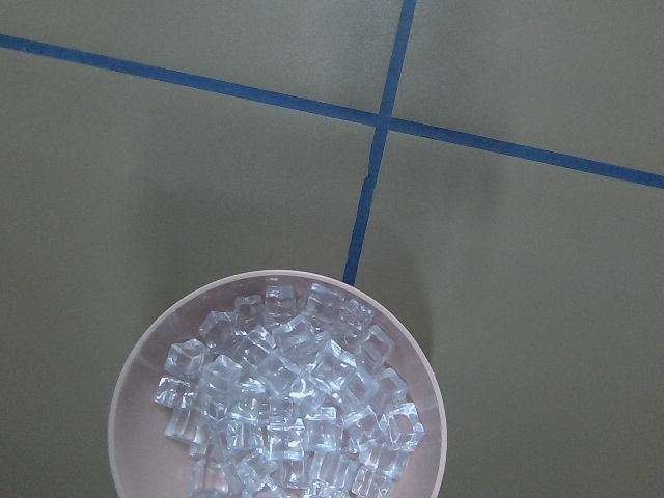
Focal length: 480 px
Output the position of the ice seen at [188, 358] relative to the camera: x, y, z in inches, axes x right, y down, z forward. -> [-3.9, 3.0, 12.9]
